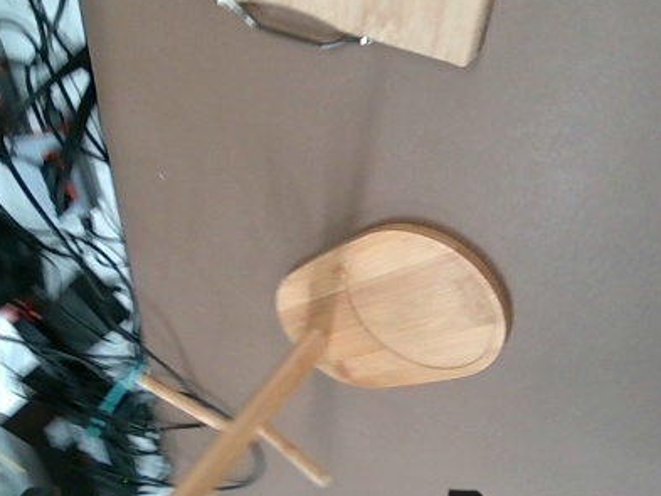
From the viewpoint of this photo, the surface at 645,321 is 0.417 m away.
Given the surface at 56,263 and the surface at 456,473, the farther one from the lens is the surface at 56,263.
distance from the surface at 56,263 to the surface at 448,58 is roughly 0.603 m
